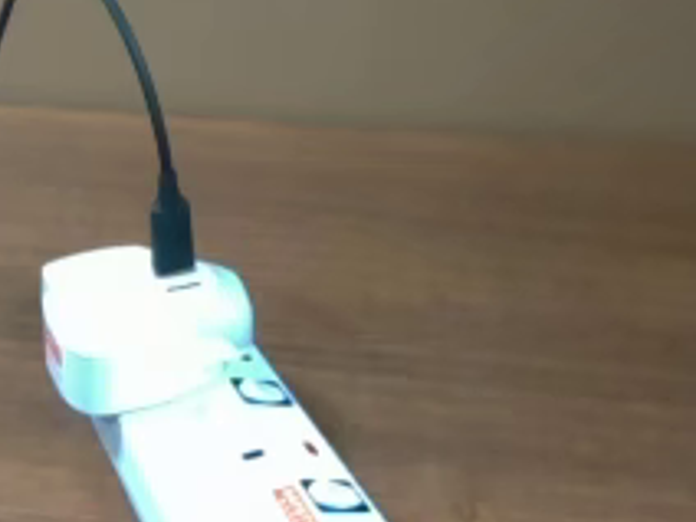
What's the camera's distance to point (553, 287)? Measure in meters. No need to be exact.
0.50 m
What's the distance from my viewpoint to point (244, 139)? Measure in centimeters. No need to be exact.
61 cm
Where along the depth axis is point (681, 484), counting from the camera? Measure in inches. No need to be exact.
16 in
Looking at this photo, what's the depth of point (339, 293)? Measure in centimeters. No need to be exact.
48 cm
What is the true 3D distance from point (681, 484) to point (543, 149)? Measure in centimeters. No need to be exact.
28 cm
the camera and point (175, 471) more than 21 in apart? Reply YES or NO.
NO
